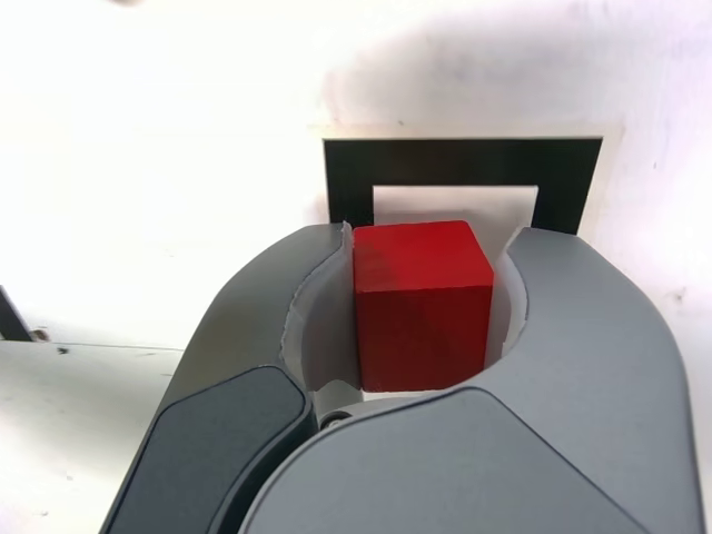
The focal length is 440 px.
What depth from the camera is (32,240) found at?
197mm

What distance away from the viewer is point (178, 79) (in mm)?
151

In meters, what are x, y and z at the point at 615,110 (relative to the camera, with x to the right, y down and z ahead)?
(0.088, -0.052, 0.143)

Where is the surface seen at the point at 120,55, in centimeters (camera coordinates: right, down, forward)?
(-8.0, -7.4, 14.9)

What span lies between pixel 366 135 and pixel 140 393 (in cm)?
20.0

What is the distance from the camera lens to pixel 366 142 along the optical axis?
0.157 m

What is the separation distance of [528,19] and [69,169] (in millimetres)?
178

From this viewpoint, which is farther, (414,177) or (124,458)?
(124,458)

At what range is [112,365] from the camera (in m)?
0.240

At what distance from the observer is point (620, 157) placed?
0.152 metres

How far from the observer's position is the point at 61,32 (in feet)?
0.481

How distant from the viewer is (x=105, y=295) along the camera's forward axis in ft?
0.693

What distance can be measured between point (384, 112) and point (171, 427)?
4.79 inches

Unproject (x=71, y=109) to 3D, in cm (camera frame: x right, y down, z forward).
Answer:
(-10.5, -5.9, 16.1)

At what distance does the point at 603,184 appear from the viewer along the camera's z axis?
6.18 inches

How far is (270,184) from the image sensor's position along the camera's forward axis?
170mm

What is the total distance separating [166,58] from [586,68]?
139mm

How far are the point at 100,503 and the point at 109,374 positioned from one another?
162 mm

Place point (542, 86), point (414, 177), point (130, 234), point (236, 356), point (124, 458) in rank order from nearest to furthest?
point (236, 356) < point (542, 86) < point (414, 177) < point (130, 234) < point (124, 458)

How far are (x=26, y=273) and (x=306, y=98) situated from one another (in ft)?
0.543

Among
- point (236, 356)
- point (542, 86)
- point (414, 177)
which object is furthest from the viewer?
point (414, 177)

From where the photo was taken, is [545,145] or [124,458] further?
[124,458]

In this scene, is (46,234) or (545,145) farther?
(46,234)
